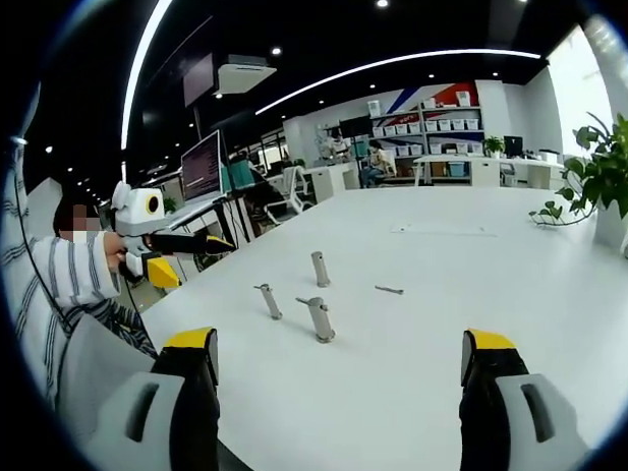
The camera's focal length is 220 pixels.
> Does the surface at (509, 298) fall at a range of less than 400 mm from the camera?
yes
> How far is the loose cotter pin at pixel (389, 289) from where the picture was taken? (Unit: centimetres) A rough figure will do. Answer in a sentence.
The range from the camera to the loose cotter pin at pixel (389, 289) is 33 cm.
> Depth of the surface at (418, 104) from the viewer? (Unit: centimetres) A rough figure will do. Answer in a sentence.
The camera is separated from the surface at (418, 104) by 397 cm.
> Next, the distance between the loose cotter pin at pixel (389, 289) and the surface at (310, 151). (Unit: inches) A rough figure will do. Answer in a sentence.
In the real scene, the loose cotter pin at pixel (389, 289) and the surface at (310, 151) are separated by 242 in, point to point.
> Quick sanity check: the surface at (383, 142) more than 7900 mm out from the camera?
no
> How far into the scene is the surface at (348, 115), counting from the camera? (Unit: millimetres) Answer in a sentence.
The range from the camera to the surface at (348, 115) is 5190 mm.
